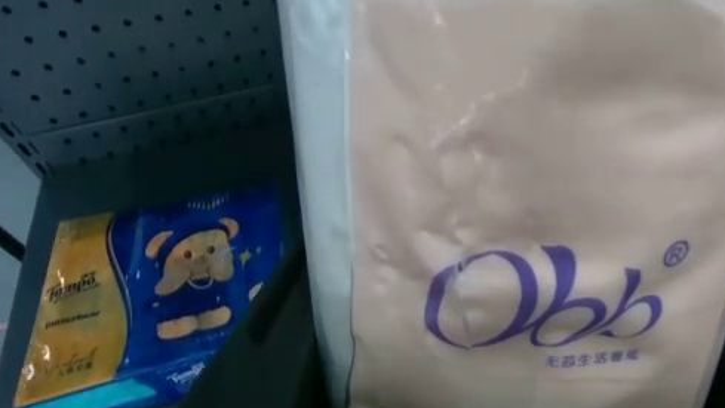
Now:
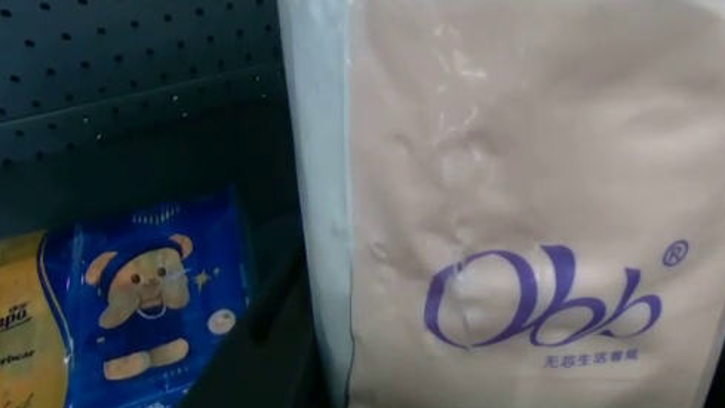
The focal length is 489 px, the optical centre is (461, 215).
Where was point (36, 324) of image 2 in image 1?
[102, 289]
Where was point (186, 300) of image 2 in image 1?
[230, 274]
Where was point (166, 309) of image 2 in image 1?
[213, 281]
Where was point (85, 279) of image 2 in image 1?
[145, 253]
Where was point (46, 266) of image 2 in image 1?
[113, 241]
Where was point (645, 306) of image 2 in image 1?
moved
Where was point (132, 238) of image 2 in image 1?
[187, 220]
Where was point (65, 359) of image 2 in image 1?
[125, 319]
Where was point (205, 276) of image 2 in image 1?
[248, 254]
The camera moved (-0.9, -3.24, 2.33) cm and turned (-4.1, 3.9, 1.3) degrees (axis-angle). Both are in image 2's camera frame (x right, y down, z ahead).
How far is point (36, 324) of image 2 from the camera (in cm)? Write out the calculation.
Same point in image 1: (102, 289)
Lens distortion: small
Without the rotation = (102, 289) rotated by (4.1, -3.9, -1.3) degrees = (53, 265)
Parallax in y = 265 - 324 = -59 px
Pixels from centre = 265 - 215 = 50 px
Depth = (focal length * move down - pixels from centre * move ahead) / parallax = (489 * (-3.24) - 50 * 2.33) / (-59) = (-1584.36 - 116.5) / (-59) = -1700.86 / (-59) = 28.8 cm
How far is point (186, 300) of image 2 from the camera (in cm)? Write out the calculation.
Same point in image 1: (230, 274)
Lens distortion: small
Without the rotation = (230, 274) rotated by (4.1, -3.9, -1.3) degrees = (191, 246)
Parallax in y = 246 - 300 = -54 px
Pixels from centre = 246 - 215 = 31 px
Depth = (focal length * move down - pixels from centre * move ahead) / parallax = (489 * (-3.24) - 31 * 2.33) / (-54) = (-1584.36 - 72.23) / (-54) = -1656.59 / (-54) = 30.7 cm
